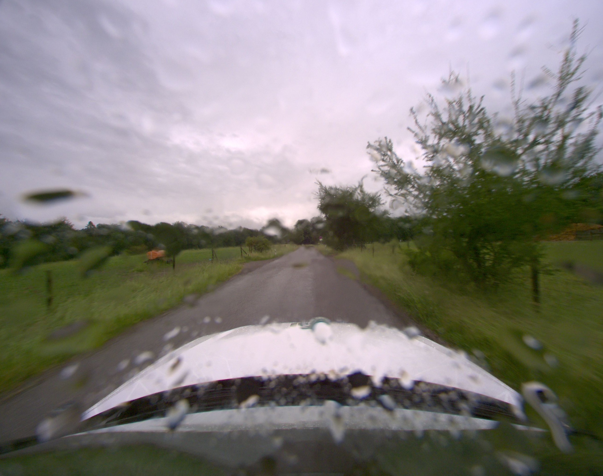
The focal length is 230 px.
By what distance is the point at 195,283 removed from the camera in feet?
26.4

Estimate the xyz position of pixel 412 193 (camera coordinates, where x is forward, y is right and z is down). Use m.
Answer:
(6.49, 3.07, -1.21)

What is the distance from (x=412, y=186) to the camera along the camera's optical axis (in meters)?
7.07

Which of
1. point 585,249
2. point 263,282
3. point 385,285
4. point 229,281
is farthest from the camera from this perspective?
point 585,249

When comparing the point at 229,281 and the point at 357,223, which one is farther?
the point at 357,223

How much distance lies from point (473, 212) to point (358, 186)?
718 inches

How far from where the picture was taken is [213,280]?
29.5ft

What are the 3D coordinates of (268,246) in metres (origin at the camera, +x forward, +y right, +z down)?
(27.52, -4.53, 1.20)

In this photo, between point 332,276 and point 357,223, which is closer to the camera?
point 332,276

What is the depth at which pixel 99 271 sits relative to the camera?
62.5 ft

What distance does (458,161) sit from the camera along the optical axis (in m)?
4.72

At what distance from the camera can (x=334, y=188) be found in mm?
23098

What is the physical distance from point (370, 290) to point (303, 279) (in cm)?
256

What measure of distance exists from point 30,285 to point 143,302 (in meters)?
13.2

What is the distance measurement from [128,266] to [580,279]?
97.0ft

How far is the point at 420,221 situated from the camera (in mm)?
5066

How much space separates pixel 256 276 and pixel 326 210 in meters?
14.7

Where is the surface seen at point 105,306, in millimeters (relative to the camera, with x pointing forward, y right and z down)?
(5328, -4723, 1637)

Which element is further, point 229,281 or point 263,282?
point 229,281

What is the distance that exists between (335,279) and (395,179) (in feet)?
13.0

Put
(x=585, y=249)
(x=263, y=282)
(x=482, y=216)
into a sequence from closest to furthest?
1. (x=482, y=216)
2. (x=263, y=282)
3. (x=585, y=249)

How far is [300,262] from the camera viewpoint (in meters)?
15.5

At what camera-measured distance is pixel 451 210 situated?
4.87 m
